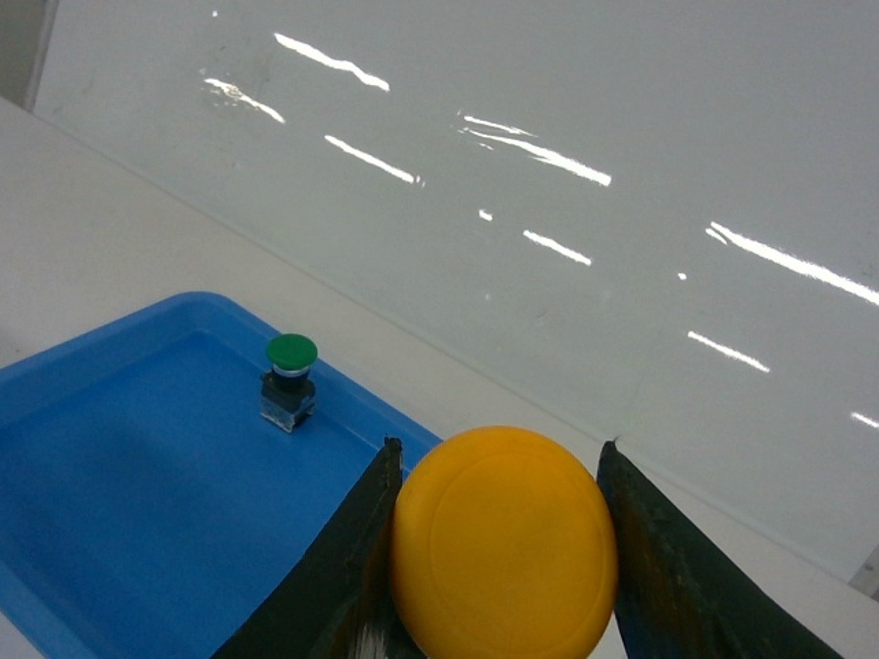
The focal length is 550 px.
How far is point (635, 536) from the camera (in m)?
0.08
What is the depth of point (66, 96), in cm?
75.8
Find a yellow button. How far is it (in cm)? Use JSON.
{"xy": [504, 545], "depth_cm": 8.0}
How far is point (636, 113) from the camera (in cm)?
50.2
